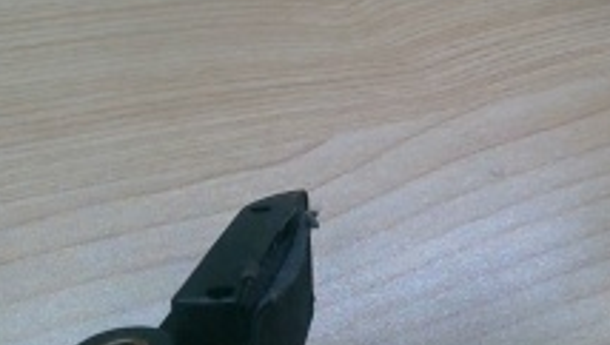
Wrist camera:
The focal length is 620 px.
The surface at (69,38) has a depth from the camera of 171 mm.
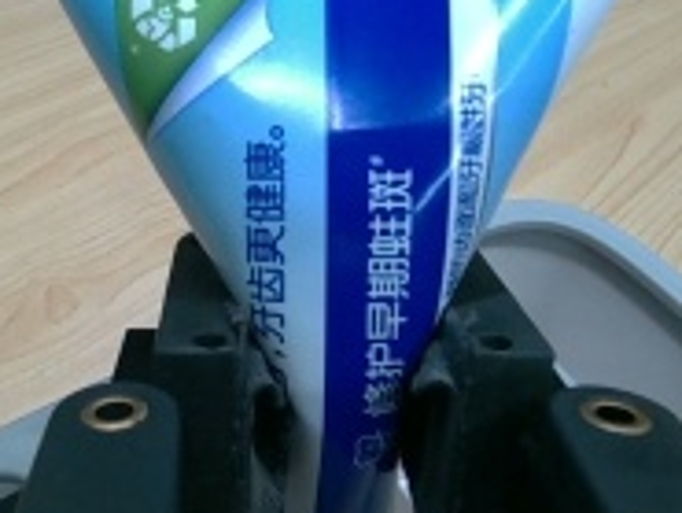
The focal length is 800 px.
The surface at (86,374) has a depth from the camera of 245 mm.
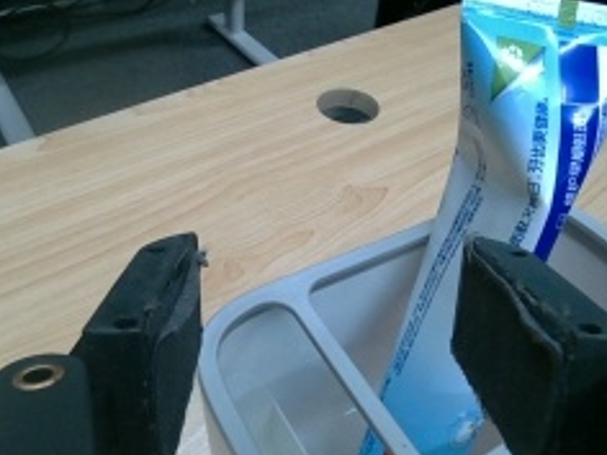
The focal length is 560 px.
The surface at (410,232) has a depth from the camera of 193 mm.
